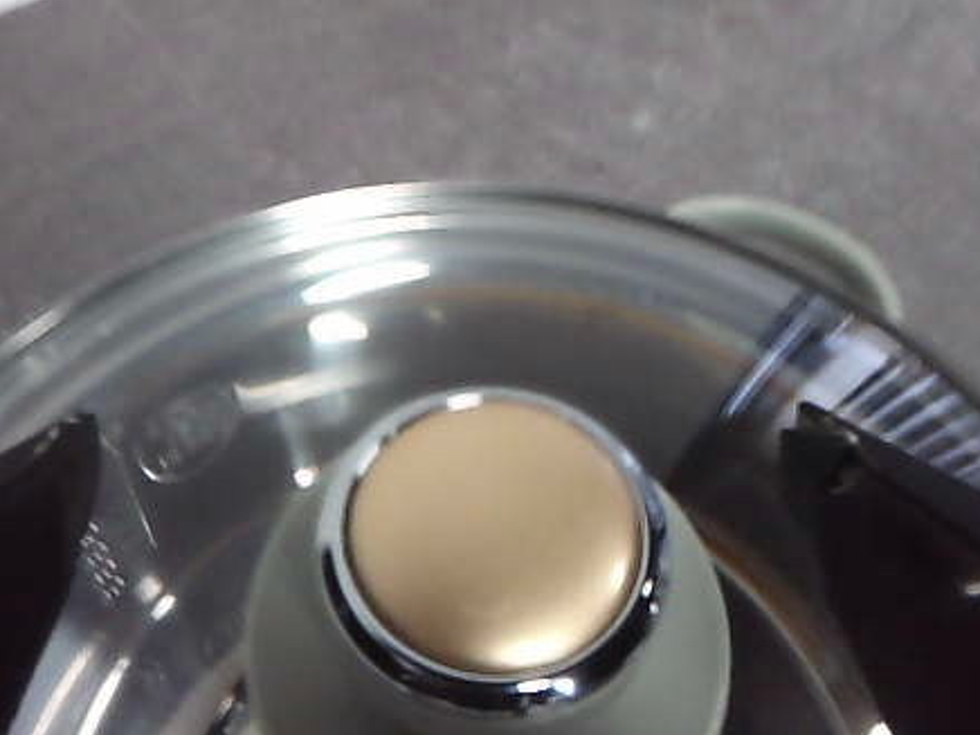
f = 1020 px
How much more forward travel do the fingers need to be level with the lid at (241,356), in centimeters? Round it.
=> About 9 centimetres.
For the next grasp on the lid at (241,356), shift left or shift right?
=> Left.
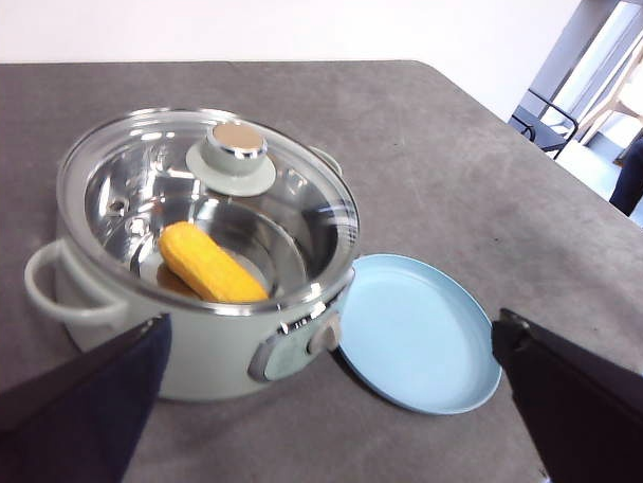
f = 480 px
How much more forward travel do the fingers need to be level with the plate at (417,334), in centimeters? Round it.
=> About 34 centimetres.
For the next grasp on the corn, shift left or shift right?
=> Left.
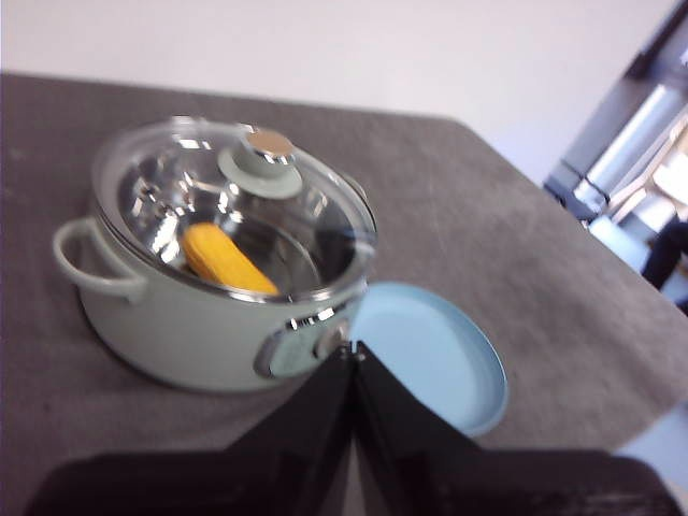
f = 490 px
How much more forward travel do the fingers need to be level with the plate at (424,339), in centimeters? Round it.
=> About 38 centimetres.
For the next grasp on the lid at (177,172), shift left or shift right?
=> Left.
